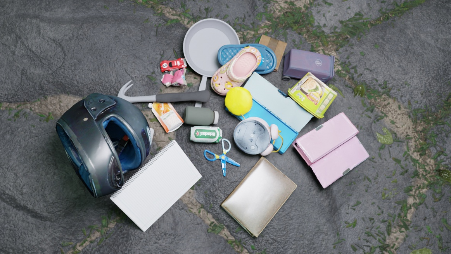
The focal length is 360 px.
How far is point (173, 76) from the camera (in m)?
1.194
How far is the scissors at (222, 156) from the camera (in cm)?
116.9
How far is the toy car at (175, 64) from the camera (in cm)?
124.3
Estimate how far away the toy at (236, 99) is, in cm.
115.6
